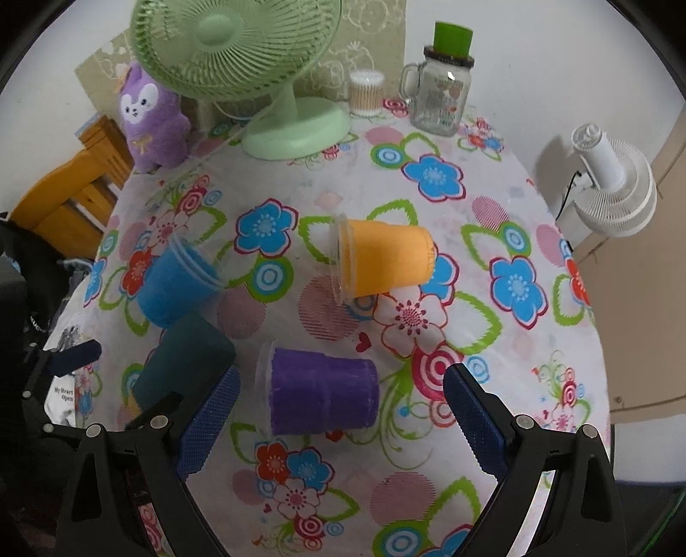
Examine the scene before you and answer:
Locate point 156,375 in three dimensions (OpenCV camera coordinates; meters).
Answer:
(-0.153, 0.068, 0.172)

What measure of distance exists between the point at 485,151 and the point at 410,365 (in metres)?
0.350

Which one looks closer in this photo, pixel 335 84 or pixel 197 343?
pixel 197 343

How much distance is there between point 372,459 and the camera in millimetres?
189

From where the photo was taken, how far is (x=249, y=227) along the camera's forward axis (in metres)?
0.286

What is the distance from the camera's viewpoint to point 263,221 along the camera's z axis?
288mm

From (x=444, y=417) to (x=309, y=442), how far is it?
0.386 feet

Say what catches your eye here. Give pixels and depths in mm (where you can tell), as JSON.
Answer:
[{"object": "blue cup", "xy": [176, 283], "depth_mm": 199}, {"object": "green desk fan", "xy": [275, 94]}, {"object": "purple cup", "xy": [322, 392], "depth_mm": 157}, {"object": "swab pot", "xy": [365, 92], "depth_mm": 323}, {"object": "purple plush toy", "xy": [150, 120], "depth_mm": 266}, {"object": "orange cup", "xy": [382, 259], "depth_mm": 194}]

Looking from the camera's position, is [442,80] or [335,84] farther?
[335,84]

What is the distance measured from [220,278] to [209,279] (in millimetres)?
38

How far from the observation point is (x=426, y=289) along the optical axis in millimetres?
244

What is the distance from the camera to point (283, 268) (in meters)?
0.261

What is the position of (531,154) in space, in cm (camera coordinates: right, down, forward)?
(52.5, -38.3, 50.8)

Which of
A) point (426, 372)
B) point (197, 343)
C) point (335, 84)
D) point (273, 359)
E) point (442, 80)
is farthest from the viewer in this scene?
point (335, 84)

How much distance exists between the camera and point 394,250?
0.196 metres

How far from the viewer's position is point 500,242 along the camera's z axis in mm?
261

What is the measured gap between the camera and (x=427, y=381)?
8.32 inches

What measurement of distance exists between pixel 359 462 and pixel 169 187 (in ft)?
1.465
